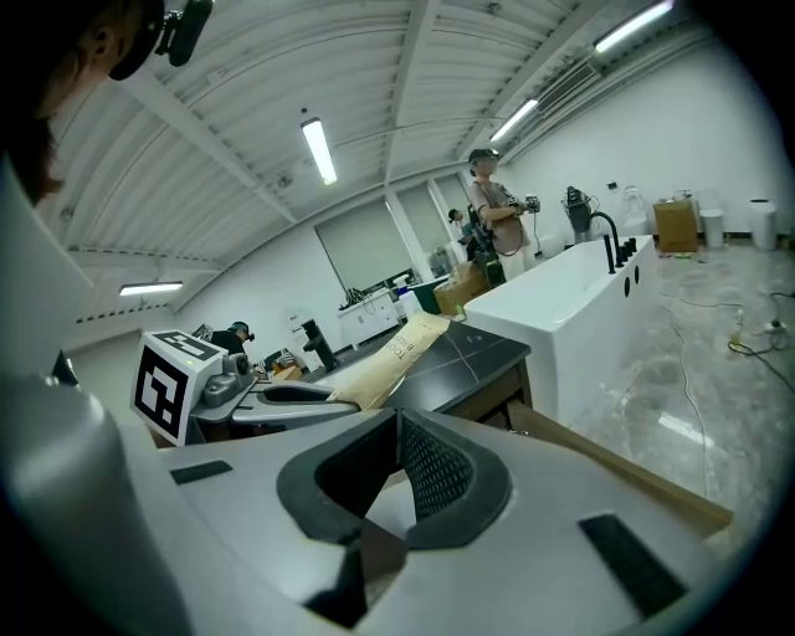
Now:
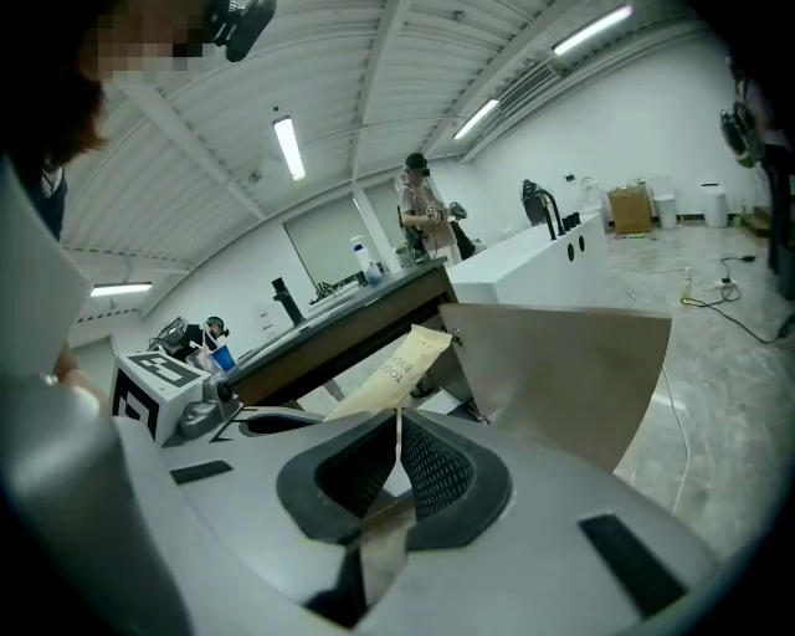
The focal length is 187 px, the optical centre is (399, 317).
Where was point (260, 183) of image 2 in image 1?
[290, 187]
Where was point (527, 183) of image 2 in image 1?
[571, 190]
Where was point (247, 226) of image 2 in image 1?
[279, 229]
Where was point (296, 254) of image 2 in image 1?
[327, 258]
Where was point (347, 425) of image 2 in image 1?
on the gripper
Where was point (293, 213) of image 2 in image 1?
[325, 216]
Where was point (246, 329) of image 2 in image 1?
[274, 332]
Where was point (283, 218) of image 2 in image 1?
[315, 221]
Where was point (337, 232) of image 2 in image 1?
[369, 237]
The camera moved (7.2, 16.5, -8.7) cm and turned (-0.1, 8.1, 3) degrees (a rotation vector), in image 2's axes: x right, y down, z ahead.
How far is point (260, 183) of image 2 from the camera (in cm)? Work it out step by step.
Same point in image 1: (290, 187)
Lens distortion: too large to triangulate
Estimated depth ≈ 213.9 cm
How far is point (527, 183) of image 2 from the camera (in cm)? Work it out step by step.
Same point in image 1: (571, 190)
Lens distortion: too large to triangulate
Estimated depth ≈ 239.9 cm
